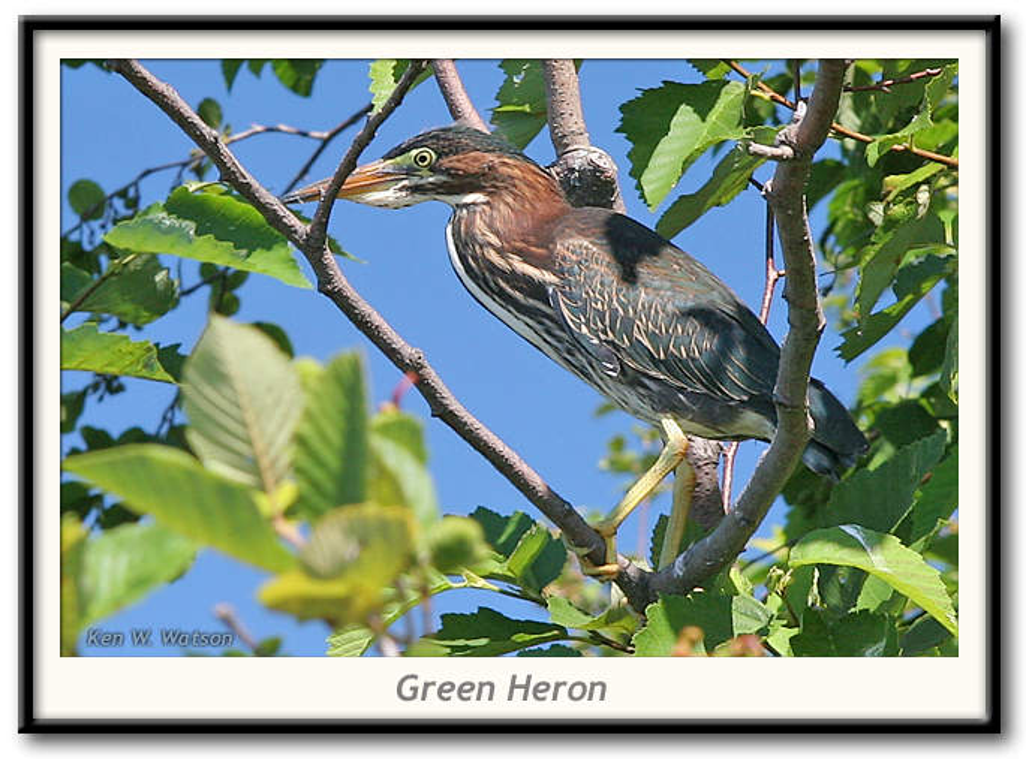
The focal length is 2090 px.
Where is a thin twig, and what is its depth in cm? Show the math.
Position in the image: (763, 318)
Opposite edges: (724, 509), (763, 186)
Size in pixels = √((763 - 724)² + (509 - 186)²) = 325 px
Physical size ≈ 19.7 cm
Depth = focal length × physical size / size in pixels = 2090 × 19.7 / 325 = 126.7 cm
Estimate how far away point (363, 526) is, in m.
0.591
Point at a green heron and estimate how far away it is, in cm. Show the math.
Position in the image: (602, 304)
Opposite edges: (396, 147), (836, 475)
Size in pixels = √((836 - 396)² + (475 - 147)²) = 549 px
Physical size ≈ 35.2 cm
Depth = focal length × physical size / size in pixels = 2090 × 35.2 / 549 = 134.0 cm
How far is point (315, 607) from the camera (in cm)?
60.2
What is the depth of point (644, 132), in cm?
114.1
